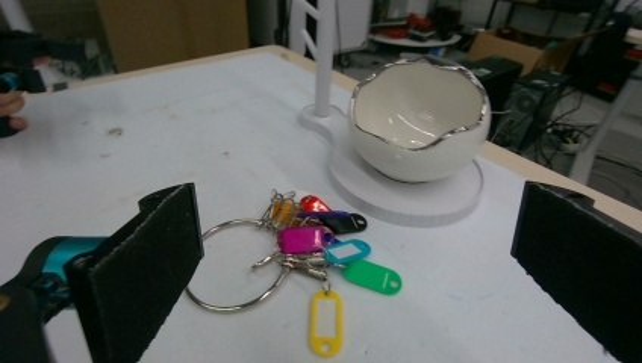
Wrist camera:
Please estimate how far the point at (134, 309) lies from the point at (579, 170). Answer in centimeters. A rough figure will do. Somewhere around 177 cm.
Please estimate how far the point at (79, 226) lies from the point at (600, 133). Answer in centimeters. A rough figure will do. Somewhere around 187 cm.
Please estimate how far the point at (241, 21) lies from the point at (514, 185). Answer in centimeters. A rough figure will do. Somewhere around 212 cm.
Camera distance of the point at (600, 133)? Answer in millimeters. Maybe 1440 mm.
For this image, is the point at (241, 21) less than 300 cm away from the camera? yes
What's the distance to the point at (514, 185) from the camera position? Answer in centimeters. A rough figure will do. Roughly 36 cm from the viewpoint.
